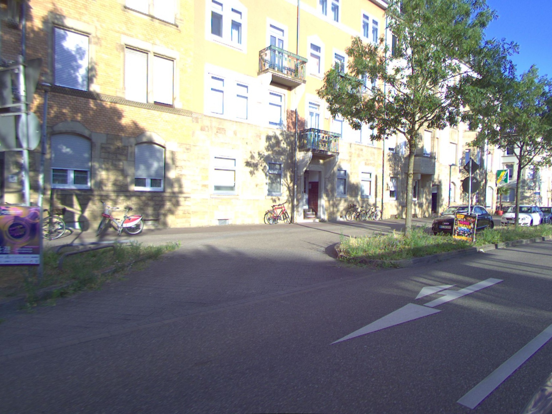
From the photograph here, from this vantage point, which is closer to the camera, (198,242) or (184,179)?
(198,242)

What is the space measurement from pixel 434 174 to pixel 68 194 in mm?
26193

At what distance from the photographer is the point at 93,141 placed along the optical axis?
1308cm

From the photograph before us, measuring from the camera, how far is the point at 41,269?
6273mm

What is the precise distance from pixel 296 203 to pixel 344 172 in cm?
479

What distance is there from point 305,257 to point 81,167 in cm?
944

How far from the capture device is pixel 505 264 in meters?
8.25

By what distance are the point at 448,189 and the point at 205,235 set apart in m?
27.3

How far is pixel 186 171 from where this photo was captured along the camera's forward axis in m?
15.5

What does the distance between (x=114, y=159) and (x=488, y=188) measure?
39.0 meters

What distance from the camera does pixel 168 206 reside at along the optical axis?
14886 millimetres

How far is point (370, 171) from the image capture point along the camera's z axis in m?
24.4

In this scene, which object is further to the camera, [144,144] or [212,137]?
[212,137]

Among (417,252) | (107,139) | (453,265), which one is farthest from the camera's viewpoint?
(107,139)

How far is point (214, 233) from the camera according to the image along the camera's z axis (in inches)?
519

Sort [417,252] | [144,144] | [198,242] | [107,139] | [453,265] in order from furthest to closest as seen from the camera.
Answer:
[144,144]
[107,139]
[198,242]
[417,252]
[453,265]

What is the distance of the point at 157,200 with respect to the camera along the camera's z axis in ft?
47.8

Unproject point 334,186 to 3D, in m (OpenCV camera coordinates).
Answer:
(3.71, -1.27, 21.69)

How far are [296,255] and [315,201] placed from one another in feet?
40.8

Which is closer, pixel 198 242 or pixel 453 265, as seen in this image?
pixel 453 265

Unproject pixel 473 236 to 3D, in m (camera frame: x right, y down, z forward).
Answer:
(6.69, 0.96, 11.42)

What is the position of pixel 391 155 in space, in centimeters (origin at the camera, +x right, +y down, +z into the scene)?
(881, -378, 2575)

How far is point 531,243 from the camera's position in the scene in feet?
40.6
